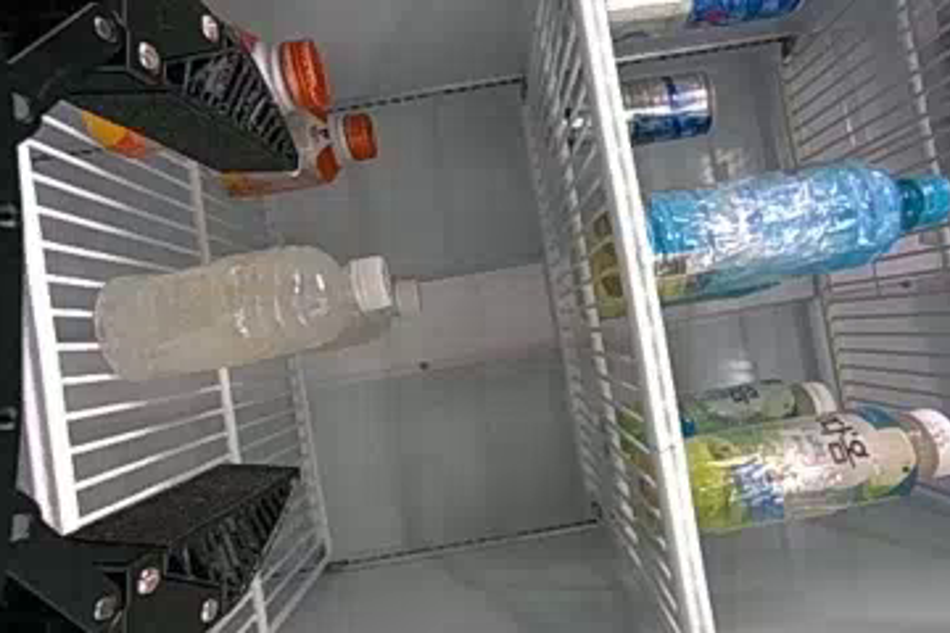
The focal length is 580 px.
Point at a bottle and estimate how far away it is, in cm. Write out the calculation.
Pixel: (257, 307)
Endpoints: (100, 336), (390, 281)
Span in the image = sqrt((390 - 100)**2 + (336 - 281)**2) = 295 px
Actual span ~ 15.0 cm
Depth = focal length * actual span / span in the image = 580 * 15.0 / 295 = 29.5 cm
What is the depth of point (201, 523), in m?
0.119
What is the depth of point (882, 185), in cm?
31.5
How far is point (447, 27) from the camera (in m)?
0.486
